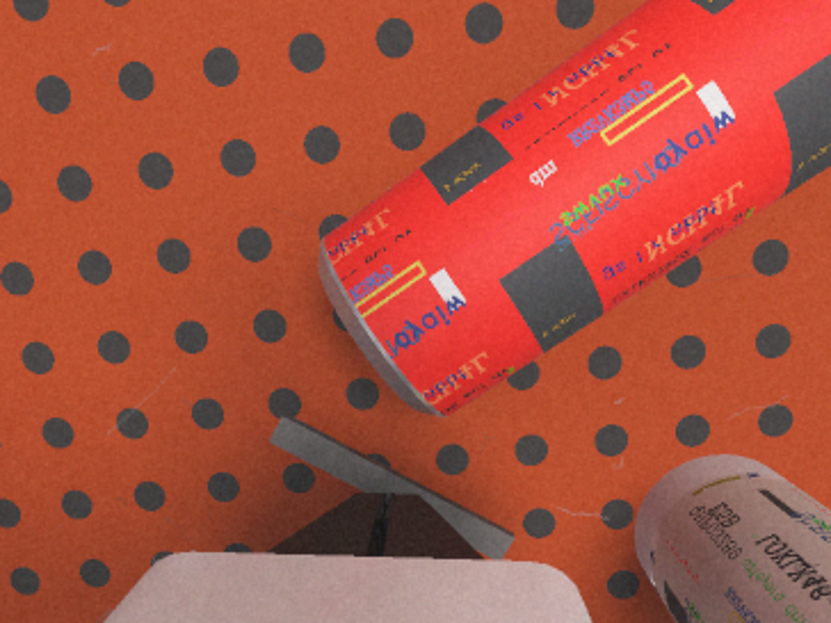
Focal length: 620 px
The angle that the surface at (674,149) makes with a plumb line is 87 deg.
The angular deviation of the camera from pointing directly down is 7 deg.
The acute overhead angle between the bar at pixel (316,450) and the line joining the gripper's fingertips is 28 deg.
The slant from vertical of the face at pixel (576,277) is 63 deg.
